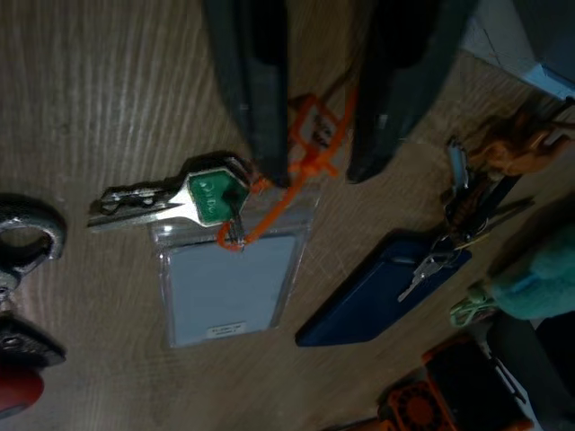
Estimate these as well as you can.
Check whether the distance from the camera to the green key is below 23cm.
yep
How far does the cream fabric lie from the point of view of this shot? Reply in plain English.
I'd need a view that shows the cream fabric, and this one doesn't.
